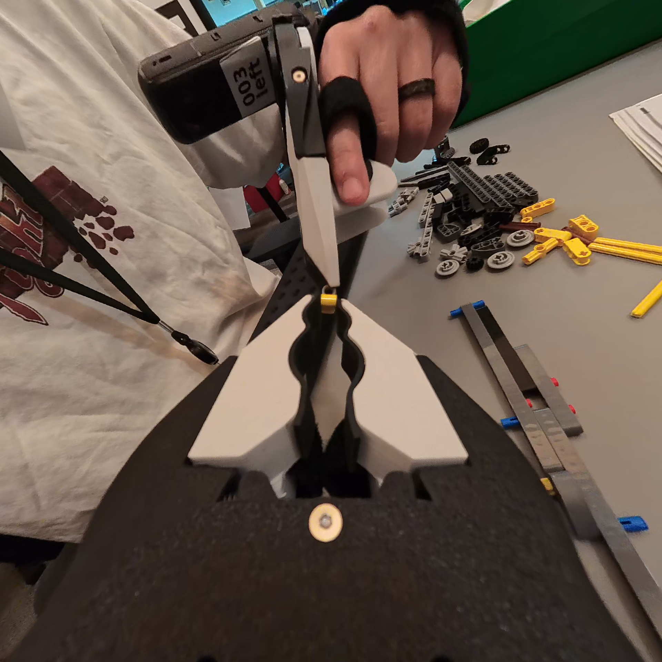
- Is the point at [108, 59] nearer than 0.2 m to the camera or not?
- No
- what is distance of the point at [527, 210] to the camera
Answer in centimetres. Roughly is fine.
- 23 cm
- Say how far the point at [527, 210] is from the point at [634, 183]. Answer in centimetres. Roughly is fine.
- 7 cm
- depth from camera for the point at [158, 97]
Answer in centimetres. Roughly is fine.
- 17 cm
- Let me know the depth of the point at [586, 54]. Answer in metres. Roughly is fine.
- 0.32 m
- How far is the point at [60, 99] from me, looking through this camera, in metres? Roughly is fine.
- 0.25 m
